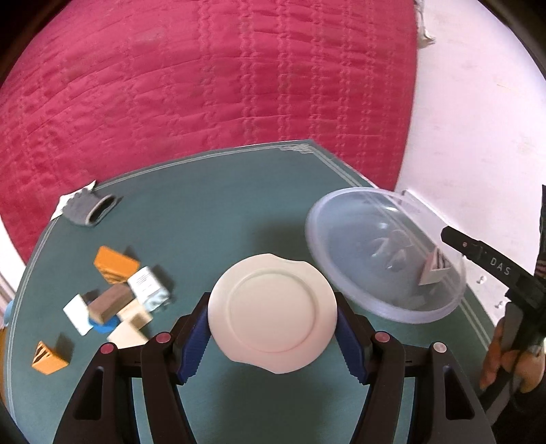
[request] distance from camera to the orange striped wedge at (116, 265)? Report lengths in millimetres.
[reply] 201 millimetres.
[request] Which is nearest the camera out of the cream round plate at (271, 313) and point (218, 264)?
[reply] The cream round plate at (271, 313).
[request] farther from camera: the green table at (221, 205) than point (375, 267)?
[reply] Yes.
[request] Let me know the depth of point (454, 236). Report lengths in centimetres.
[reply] 15.9 centimetres.
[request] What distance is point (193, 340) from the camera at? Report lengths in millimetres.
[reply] 74 millimetres.
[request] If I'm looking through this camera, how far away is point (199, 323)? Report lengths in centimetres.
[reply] 8.4 centimetres.
